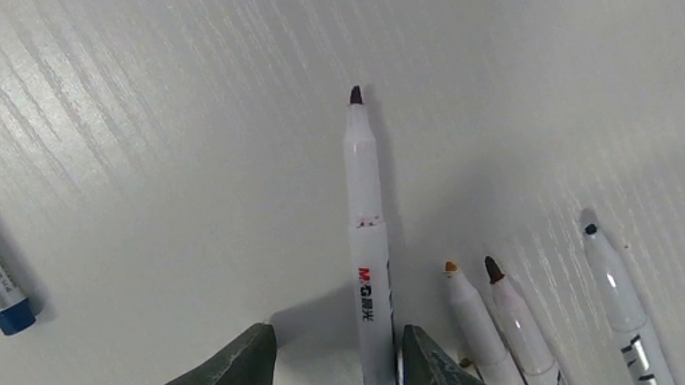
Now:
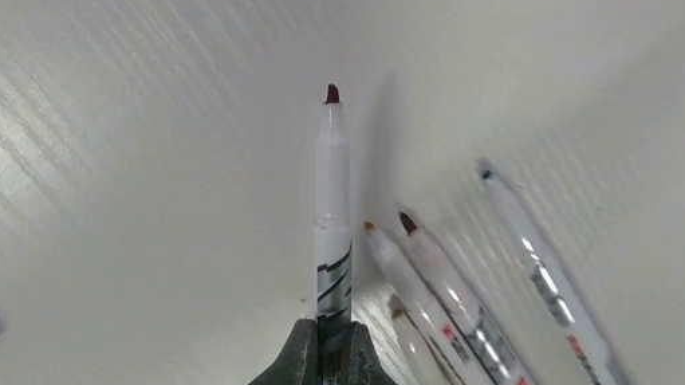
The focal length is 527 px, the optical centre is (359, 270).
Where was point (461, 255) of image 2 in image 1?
[546, 311]
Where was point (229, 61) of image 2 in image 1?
[327, 69]
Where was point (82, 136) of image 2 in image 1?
[160, 130]
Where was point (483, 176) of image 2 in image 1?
[586, 230]
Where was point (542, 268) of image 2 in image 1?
[637, 342]
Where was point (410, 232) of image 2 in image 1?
[495, 281]
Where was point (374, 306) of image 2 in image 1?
hidden
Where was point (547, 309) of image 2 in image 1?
[633, 383]
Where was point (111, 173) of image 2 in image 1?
[185, 173]
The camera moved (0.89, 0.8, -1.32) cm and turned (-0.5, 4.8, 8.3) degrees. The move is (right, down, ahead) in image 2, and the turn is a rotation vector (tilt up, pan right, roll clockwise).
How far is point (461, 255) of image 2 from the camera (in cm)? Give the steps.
Match in image 1: (546, 311)
Lens distortion: small
With the camera's turn undone = (546, 311) rotated by (0.5, -4.8, -8.3) degrees = (501, 282)
Shift in x = 501 - 461 = 40 px
Pixels from centre = 501 - 359 = 142 px
Depth = (focal length * move right - pixels from centre * move ahead) / shift = (527 * 0.89 - 142 * (-1.32)) / 40 = (469.03 - (-187.44)) / 40 = 656.47 / 40 = 16.4 cm
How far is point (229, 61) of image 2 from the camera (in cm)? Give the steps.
Match in image 1: (327, 69)
Lens distortion: small
With the camera's turn undone = (327, 69) rotated by (0.5, -4.8, -8.3) degrees = (253, 72)
Shift in x = 253 - 229 = 24 px
Pixels from centre = 253 - 359 = -106 px
Depth = (focal length * move right - pixels from centre * move ahead) / shift = (527 * 0.89 - (-106) * (-1.32)) / 24 = (469.03 - 139.92) / 24 = 329.11 / 24 = 13.7 cm
